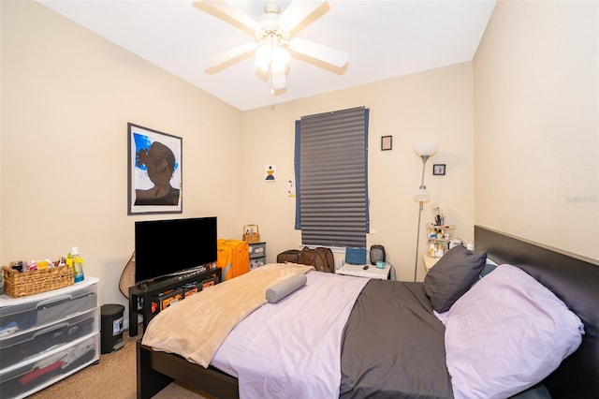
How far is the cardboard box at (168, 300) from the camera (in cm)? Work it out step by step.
Opposite edges: (150, 308), (183, 289)
Physical span ≈ 38.1 cm
Span in pixels = √((183 − 150)² + (308 − 289)²) = 38 px
Focal length ≈ 240 px
Depth = focal length × physical span / span in pixels = 240 × 38.1 / 38 = 240.6 cm
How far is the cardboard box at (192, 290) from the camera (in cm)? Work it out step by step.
Opposite edges: (182, 293), (202, 284)
Physical span ≈ 24.0 cm
Span in pixels = √((202 − 182)² + (293 − 284)²) = 22 px
Depth = focal length × physical span / span in pixels = 240 × 24.0 / 22 = 261.8 cm
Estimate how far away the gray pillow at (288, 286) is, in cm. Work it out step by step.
Opposite edges: (265, 299), (306, 276)
Physical span ≈ 35.0 cm
Span in pixels = √((306 − 265)² + (299 − 276)²) = 47 px
Depth = focal length × physical span / span in pixels = 240 × 35.0 / 47 = 178.7 cm
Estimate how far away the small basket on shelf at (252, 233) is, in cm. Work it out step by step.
Opposite edges: (251, 224), (251, 243)
Physical span ≈ 31.8 cm
Span in pixels = 243 − 224 = 19 px
Depth = focal length × physical span / span in pixels = 240 × 31.8 / 19 = 401.7 cm
